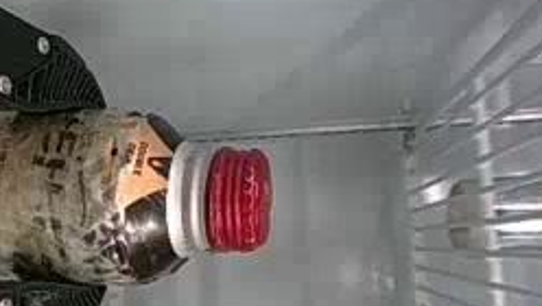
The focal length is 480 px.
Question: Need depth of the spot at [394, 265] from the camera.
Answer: 44.4 cm

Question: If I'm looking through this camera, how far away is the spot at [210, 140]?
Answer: 45.8 cm

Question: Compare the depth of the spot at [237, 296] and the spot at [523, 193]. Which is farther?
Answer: the spot at [237, 296]

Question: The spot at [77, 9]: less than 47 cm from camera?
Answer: yes

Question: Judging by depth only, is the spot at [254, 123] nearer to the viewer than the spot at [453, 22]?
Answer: no

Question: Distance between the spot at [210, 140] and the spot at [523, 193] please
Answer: 27.1 cm

